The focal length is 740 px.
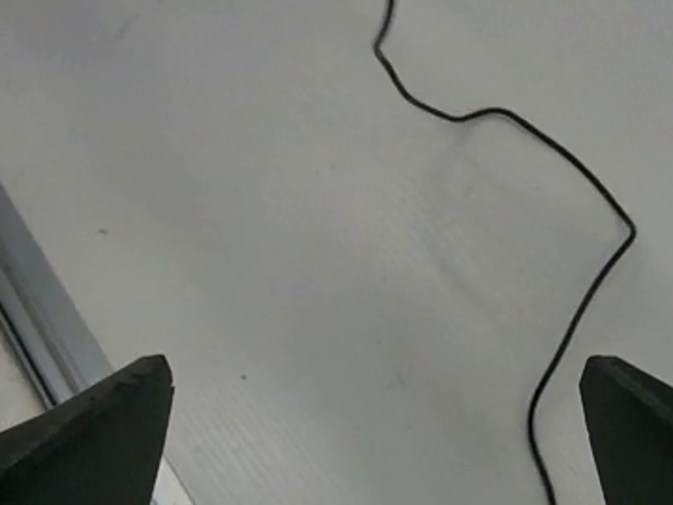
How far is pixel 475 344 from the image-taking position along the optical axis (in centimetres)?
36.1

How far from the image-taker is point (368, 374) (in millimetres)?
367

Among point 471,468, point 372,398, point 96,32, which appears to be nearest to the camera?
point 471,468

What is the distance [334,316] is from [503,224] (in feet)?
0.33

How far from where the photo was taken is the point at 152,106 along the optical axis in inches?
18.05

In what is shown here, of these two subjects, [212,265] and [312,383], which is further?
[212,265]

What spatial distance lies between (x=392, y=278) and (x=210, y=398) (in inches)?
4.37

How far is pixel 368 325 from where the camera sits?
0.38m

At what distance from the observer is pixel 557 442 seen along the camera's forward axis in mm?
335

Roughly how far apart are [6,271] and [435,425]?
26.1 centimetres

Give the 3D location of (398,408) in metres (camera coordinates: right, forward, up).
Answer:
(0.030, 0.357, -0.076)

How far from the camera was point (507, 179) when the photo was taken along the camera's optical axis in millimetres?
392

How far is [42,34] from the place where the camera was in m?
0.50

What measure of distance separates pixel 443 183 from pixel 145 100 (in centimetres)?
19.4

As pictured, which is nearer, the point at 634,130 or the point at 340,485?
the point at 340,485

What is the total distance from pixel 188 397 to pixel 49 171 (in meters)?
0.17

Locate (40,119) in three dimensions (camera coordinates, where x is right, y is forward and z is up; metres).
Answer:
(-0.185, 0.472, 0.083)

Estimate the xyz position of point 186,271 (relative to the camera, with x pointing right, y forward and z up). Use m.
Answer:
(-0.081, 0.410, -0.010)

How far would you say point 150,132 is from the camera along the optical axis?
1.480ft

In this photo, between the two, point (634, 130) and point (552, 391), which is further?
point (634, 130)

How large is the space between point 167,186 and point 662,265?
0.899ft

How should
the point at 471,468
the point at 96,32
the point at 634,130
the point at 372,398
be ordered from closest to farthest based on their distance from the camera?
the point at 471,468
the point at 372,398
the point at 634,130
the point at 96,32

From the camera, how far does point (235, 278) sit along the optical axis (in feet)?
1.32
